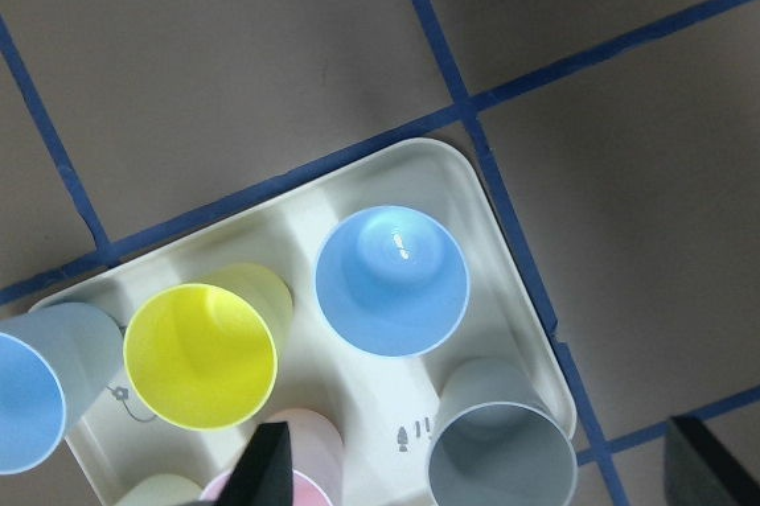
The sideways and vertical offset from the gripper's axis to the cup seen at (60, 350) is 201mm to the left and 30mm down.
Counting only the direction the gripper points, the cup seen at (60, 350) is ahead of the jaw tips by 149mm.
